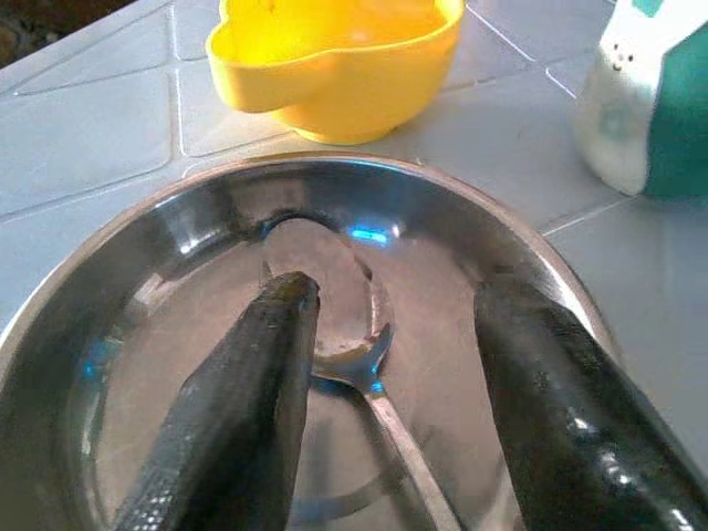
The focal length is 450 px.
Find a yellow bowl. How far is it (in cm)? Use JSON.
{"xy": [343, 71], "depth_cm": 16.7}
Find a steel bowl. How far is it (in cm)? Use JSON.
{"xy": [100, 351], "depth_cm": 14.3}
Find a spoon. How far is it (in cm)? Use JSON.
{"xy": [352, 365], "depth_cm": 14.0}
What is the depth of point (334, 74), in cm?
16.7
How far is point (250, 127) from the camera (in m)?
0.237
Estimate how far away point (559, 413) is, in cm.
6.1
